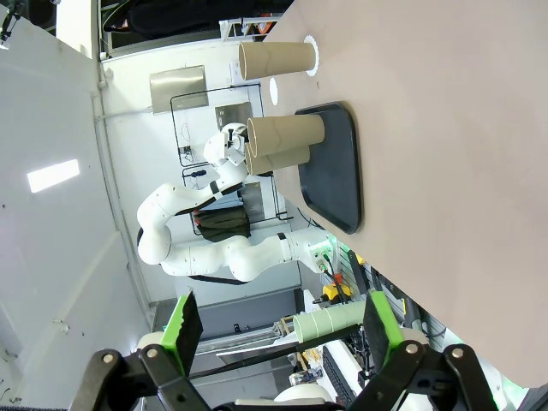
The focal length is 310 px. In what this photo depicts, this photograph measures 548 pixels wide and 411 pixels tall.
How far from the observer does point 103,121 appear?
11.617 ft

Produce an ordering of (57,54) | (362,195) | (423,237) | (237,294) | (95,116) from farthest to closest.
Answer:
(237,294) > (95,116) > (57,54) > (362,195) > (423,237)

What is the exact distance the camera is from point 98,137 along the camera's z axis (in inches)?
134.70

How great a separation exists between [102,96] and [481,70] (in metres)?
4.378

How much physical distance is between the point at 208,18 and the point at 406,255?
2287 mm

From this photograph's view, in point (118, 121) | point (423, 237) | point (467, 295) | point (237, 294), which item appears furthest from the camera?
point (237, 294)

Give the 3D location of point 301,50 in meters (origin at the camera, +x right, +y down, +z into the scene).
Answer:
(0.051, -0.347, 0.600)

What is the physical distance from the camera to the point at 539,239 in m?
0.210

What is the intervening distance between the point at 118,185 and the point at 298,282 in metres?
3.120

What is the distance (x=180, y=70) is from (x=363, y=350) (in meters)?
3.999

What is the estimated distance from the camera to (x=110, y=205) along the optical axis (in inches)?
148.58

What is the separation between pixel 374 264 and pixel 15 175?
243.5 centimetres

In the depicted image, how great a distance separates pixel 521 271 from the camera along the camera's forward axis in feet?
0.775

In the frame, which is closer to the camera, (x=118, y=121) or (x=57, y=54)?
(x=57, y=54)

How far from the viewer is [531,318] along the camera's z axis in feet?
0.730

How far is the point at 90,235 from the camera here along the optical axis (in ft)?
9.998

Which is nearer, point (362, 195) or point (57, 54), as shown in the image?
point (362, 195)

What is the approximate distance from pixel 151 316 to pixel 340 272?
4.557 metres

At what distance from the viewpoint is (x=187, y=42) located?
3.627 m

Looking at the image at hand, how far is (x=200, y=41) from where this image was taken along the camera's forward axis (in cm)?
366.6

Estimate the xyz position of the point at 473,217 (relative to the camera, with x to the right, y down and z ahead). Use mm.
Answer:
(217, 4, 299)

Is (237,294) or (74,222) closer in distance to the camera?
(74,222)

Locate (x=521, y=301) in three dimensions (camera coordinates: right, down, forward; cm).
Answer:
(24.7, 8.9, 23.6)
